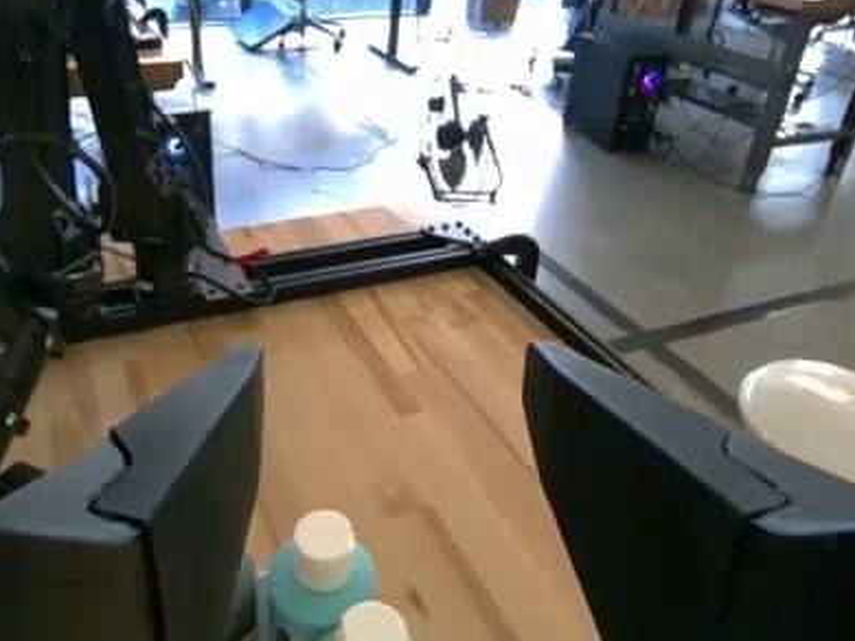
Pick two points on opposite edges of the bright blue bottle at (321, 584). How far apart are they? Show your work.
True size ≈ 4.7 cm
Edges: (270, 587), (375, 581)
Size in the image = √((375 − 270)² + (587 − 581)²) = 105 px
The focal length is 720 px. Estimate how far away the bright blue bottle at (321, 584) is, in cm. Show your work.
Distance = focal length × true size ÷ size in the image = 720 × 4.7 ÷ 105 = 32.2 cm
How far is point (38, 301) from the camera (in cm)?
48.7
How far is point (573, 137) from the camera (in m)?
3.756
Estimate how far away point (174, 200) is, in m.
0.667
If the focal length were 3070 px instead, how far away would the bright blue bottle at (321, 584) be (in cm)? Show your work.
Distance = focal length × true size ÷ size in the image = 3070 × 4.7 ÷ 105 = 137.4 cm
